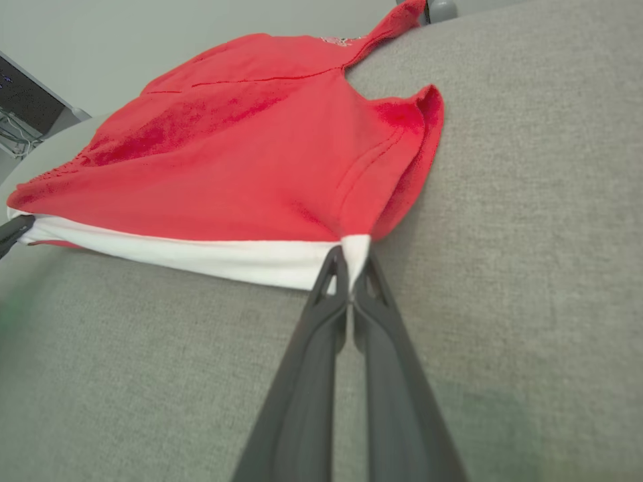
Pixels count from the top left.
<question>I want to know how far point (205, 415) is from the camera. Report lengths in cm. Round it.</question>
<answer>15cm</answer>
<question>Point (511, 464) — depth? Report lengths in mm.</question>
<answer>96mm</answer>
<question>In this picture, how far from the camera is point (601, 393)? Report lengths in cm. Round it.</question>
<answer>9cm</answer>
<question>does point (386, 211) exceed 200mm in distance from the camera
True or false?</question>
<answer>False</answer>
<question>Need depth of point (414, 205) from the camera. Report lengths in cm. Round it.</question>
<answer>15cm</answer>
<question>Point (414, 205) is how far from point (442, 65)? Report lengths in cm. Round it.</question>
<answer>11cm</answer>
